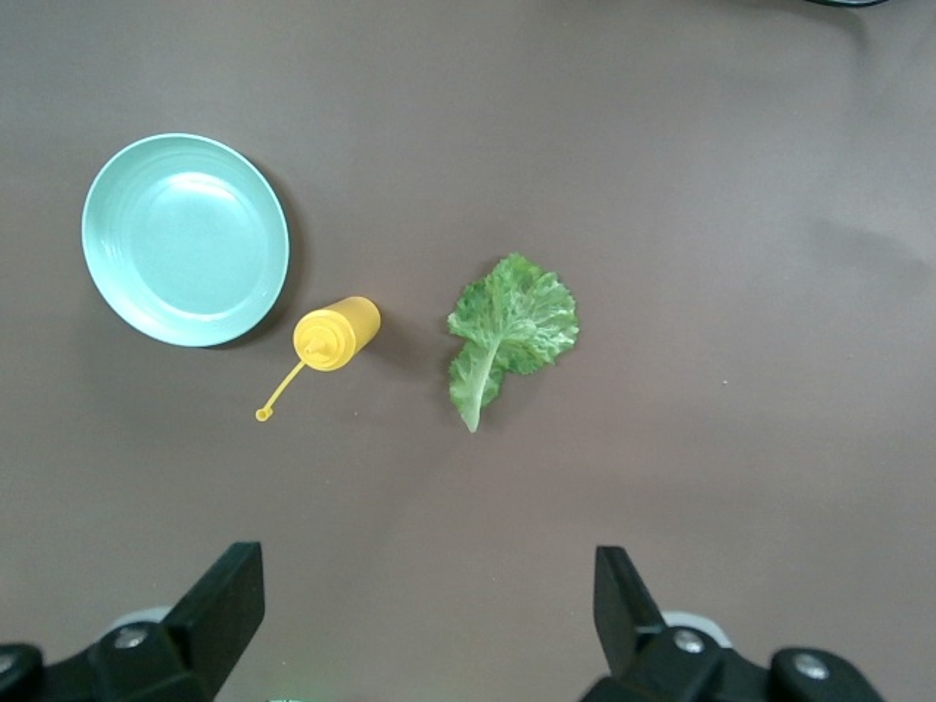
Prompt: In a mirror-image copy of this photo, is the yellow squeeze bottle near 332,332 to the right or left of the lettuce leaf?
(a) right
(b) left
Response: (a) right

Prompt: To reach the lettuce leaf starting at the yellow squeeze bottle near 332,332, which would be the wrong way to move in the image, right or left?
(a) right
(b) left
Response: (b) left

